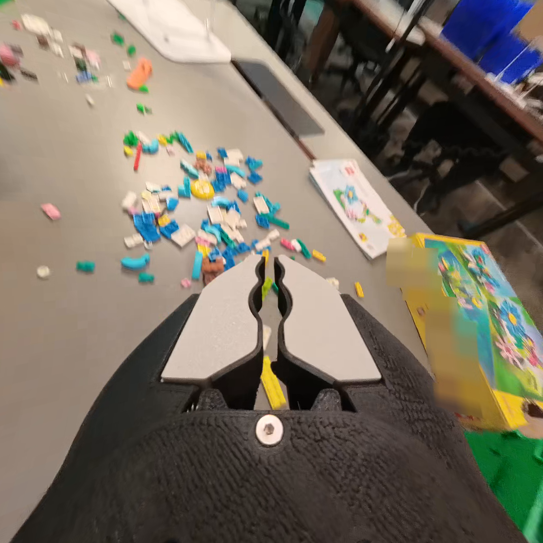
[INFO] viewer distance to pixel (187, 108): 0.381 meters
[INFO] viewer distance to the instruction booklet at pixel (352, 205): 0.423 meters
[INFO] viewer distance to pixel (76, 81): 0.318 meters
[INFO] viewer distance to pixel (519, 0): 0.962 meters
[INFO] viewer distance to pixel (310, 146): 0.468 meters
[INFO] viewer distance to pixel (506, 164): 2.723 meters
